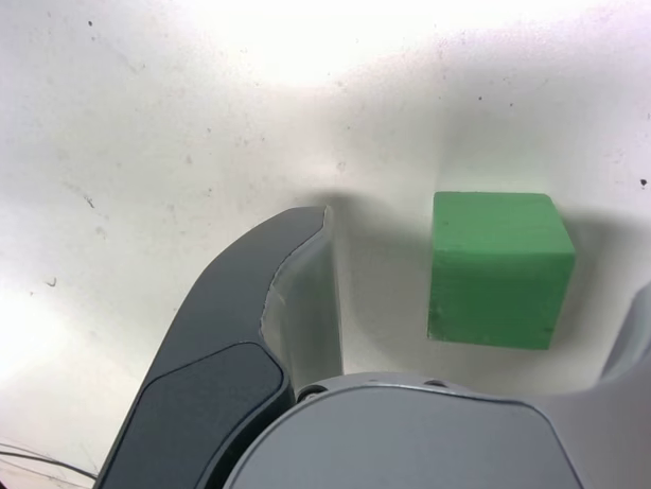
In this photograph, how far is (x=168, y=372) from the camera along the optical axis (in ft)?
0.237

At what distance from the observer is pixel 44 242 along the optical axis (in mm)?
223

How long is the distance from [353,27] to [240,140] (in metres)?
0.060

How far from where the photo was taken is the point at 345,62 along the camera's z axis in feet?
0.455

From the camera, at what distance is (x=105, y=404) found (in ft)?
1.016

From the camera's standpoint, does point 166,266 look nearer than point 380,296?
No

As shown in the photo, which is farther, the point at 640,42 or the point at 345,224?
the point at 345,224

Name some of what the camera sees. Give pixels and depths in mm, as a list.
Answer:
- green cube [499,269]: 125 mm

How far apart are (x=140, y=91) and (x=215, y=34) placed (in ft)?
0.134

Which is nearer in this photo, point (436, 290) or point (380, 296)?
point (436, 290)

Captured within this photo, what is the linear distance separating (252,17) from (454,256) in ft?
0.334

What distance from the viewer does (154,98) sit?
0.162 meters

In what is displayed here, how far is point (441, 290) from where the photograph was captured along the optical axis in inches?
5.25

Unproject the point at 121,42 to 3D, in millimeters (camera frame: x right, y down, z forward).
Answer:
(-75, -74, 152)

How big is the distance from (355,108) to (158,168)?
9.1 centimetres

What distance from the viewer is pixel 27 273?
242 millimetres

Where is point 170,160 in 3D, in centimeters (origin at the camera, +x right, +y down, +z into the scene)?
(-6.6, -3.6, 17.6)

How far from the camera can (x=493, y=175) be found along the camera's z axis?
148 millimetres
